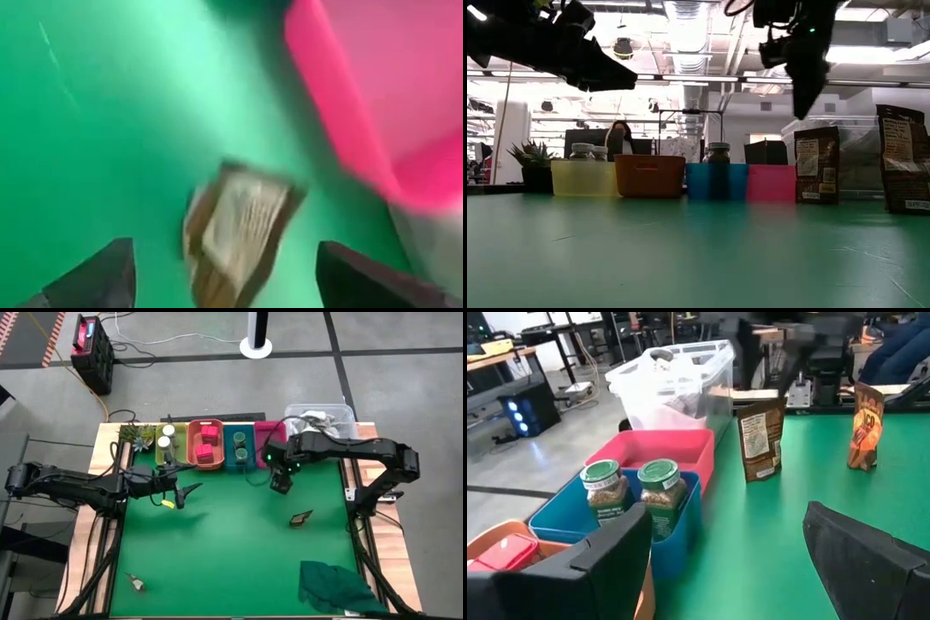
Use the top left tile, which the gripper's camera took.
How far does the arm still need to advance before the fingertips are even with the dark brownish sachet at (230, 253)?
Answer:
Around 5.8 cm.
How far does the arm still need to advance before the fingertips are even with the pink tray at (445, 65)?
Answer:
Around 16.2 cm.
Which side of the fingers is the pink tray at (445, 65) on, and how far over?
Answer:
Right by 14.0 cm.
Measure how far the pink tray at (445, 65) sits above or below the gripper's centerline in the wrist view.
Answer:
Up by 3.4 cm.
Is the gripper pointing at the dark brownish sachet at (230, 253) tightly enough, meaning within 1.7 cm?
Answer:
Nope.
